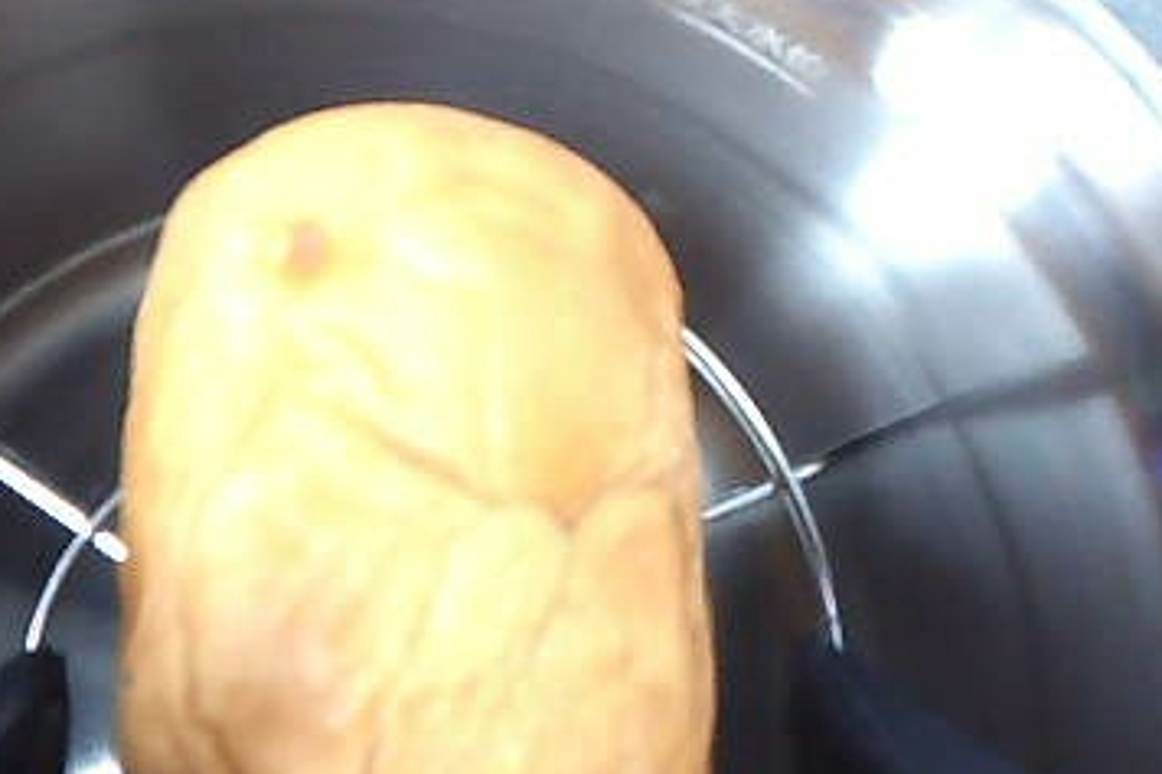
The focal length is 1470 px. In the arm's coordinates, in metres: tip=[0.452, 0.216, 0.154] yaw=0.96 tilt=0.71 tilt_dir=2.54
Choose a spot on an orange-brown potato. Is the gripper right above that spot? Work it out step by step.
Orange-brown potato: pixel (419, 609)
Going straight down, the gripper lands at: (436, 691)
Gap right in the image ≈ -0.001 m
Gap up in the image ≈ 0.003 m
Image right, in the arm's axes = (cos(yaw), sin(yaw)) = (cos(0.96), sin(0.96)) = (0.574, 0.819)
Image up, in the arm's axes = (-sin(yaw), cos(yaw)) = (-0.819, 0.574)
Move = gap right * image right + gap up * image up = -0.001 * (0.574, 0.819) + 0.003 * (-0.819, 0.574) = (-0.003, 0.001) m
Target = tip + move = (0.452, 0.216) + (-0.003, 0.001) = (0.449, 0.217) m
Length of the move = sqrt((-0.003)^2 + 0.001^2) = 0.003 m
Lined up (within 0.02 m)? 0.003 < 0.02, so yes
